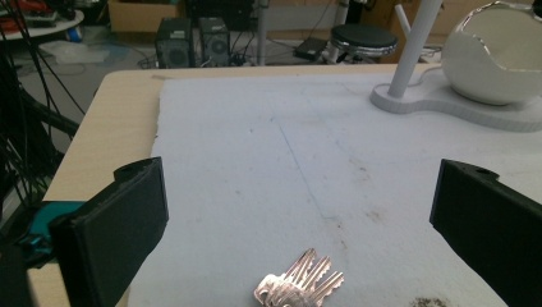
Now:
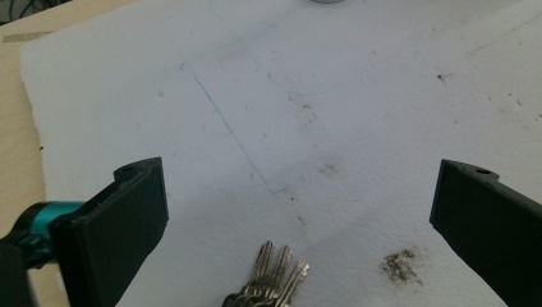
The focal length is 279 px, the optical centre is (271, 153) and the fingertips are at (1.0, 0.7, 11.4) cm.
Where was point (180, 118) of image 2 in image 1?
[262, 148]
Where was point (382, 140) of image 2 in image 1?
[425, 209]
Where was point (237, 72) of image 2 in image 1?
[312, 133]
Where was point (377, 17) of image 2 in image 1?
[430, 130]
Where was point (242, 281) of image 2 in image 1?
[283, 271]
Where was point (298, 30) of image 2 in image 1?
[365, 121]
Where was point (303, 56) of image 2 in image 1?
[366, 138]
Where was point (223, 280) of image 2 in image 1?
[266, 266]
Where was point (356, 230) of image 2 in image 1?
[391, 267]
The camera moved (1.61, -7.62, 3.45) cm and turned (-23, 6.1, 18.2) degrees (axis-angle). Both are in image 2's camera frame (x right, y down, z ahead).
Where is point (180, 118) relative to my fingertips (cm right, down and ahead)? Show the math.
Same point in image 1: (262, 148)
Lens distortion: small
With the camera's turn undone = (262, 148) rotated by (23, -6.1, -18.2) degrees = (210, 39)
Parallax in y = 39 - 118 = -79 px
Pixels from centre = 39 - 153 = -114 px
Depth = (focal length * move down - pixels from centre * move ahead) / parallax = (279 * (-7.62) - (-114) * 3.45) / (-79) = (-2125.98 - (-393.3)) / (-79) = -1732.68 / (-79) = 21.9 cm
Right of the camera = (x - centre x) * depth / focal length = (180 - 271) * 21.9 / 279 = -7.1 cm
Down from the camera = (y - centre y) * depth / focal length = (118 - 153) * 21.9 / 279 = -2.7 cm
From the fingertips = (right, down, depth) - fingertips = (-7.1, -2.7, 21.9) - (1.0, 0.7, 11.4) = (-8.1, -3.4, 10.5) cm
Between the fingers? no
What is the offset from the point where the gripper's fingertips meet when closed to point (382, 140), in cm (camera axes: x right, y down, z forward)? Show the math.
Same point in image 1: (425, 209)
Lens distortion: small
With the camera's turn undone = (425, 209) rotated by (23, -6.1, -18.2) degrees = (385, 51)
Parallax in y = 51 - 140 = -89 px
Pixels from centre = 51 - 153 = -102 px
Depth = (focal length * move down - pixels from centre * move ahead) / parallax = (279 * (-7.62) - (-102) * 3.45) / (-89) = (-2125.98 - (-351.9)) / (-89) = -1774.08 / (-89) = 19.9 cm
Right of the camera ~ 8.1 cm
Down from the camera ~ -1.0 cm
From the fingertips = (right, down, depth) - fingertips = (8.1, -1.0, 19.9) - (1.0, 0.7, 11.4) = (7.1, -1.7, 8.5) cm
Between the fingers? no
